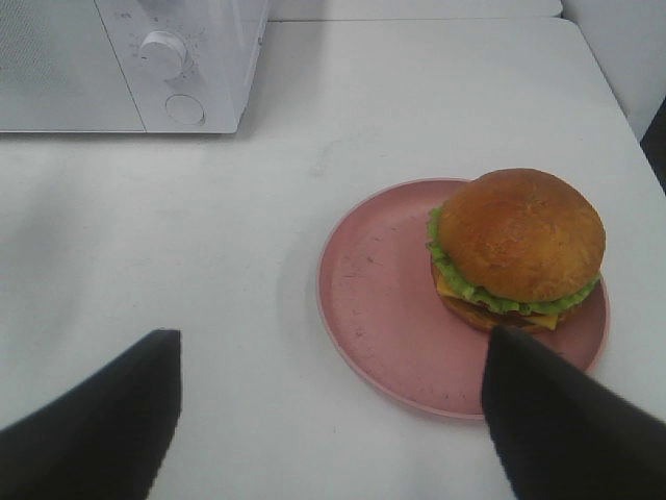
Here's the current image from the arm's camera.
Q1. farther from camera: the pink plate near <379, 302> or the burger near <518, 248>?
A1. The farther one is the pink plate.

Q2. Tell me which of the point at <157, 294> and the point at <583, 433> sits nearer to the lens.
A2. The point at <583, 433>, it seems.

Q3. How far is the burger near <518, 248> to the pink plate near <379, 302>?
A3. About 0.120 metres apart.

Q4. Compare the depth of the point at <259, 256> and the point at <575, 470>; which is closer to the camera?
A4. Going with the point at <575, 470>.

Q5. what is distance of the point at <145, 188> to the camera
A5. Its depth is about 0.501 metres.

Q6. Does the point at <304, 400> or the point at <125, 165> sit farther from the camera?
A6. Probably the point at <125, 165>.

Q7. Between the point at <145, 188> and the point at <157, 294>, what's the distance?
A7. It comes to 0.127 metres.

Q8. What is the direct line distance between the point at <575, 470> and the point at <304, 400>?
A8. Estimated: 0.295 metres.

